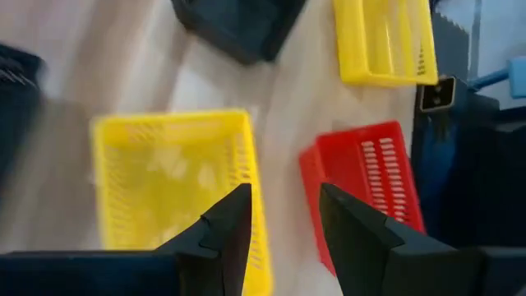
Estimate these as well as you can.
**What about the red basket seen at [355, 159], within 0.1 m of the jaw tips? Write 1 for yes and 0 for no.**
0

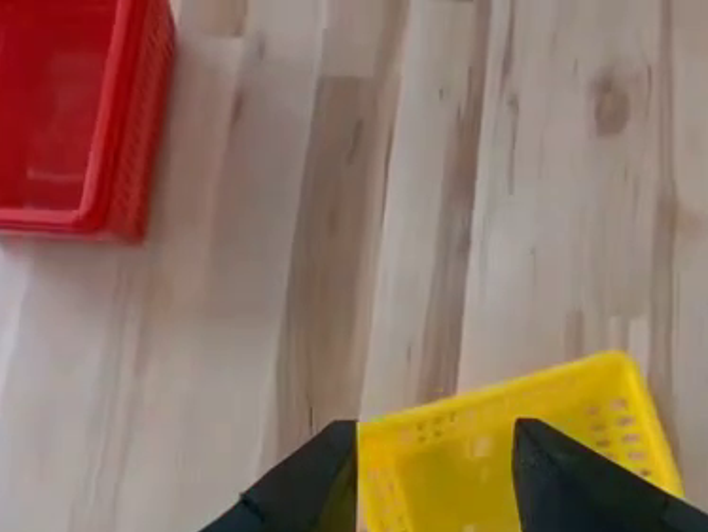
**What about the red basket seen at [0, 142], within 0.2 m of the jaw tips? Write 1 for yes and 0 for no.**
0

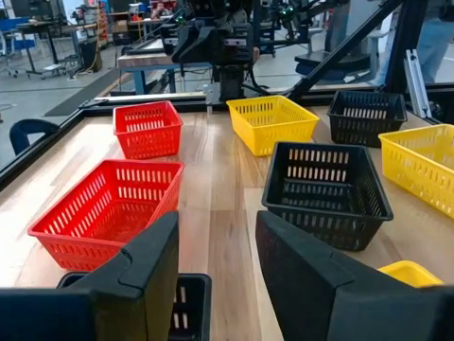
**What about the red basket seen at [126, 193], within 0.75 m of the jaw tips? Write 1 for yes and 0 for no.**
1

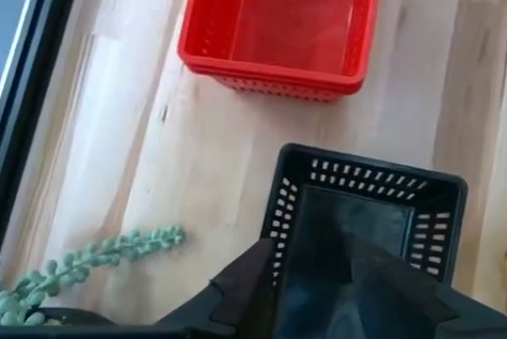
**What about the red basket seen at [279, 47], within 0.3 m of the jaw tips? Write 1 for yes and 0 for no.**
1

